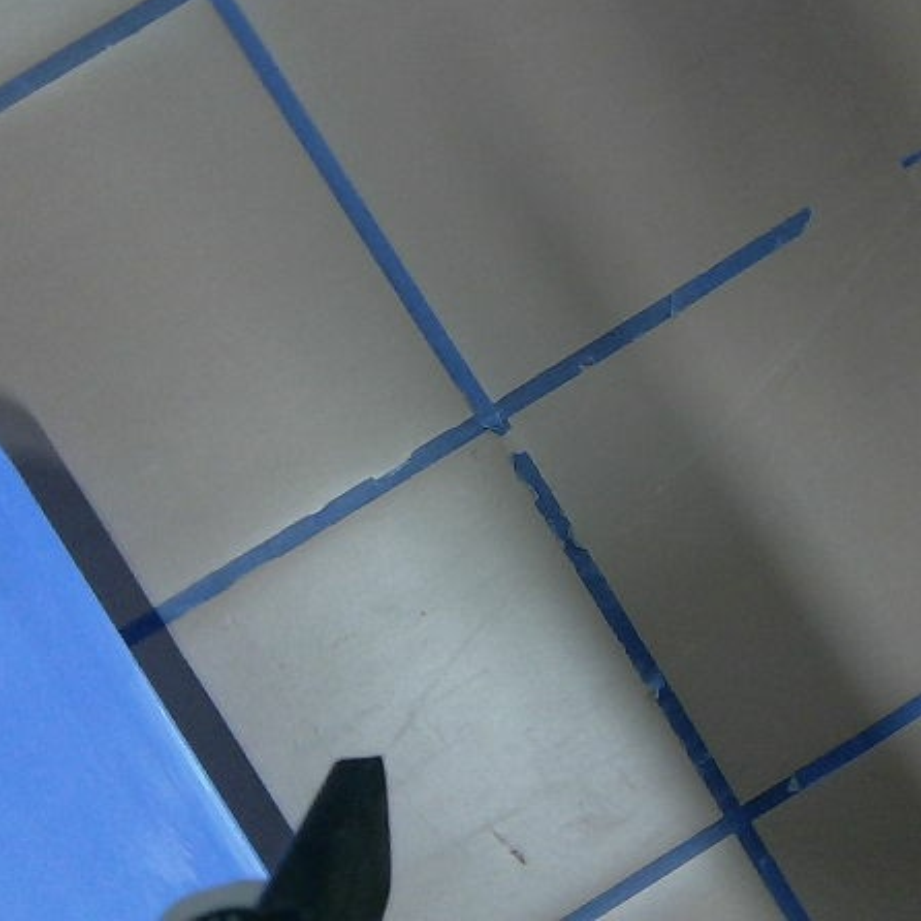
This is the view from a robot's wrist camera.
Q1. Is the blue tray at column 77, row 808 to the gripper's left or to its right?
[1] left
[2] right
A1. 1

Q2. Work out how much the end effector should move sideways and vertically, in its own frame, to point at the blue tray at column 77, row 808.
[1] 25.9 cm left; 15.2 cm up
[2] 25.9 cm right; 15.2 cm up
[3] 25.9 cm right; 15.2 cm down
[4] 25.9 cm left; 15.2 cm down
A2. 4

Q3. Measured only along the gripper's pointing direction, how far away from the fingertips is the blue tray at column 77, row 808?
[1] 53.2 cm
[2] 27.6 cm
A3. 2

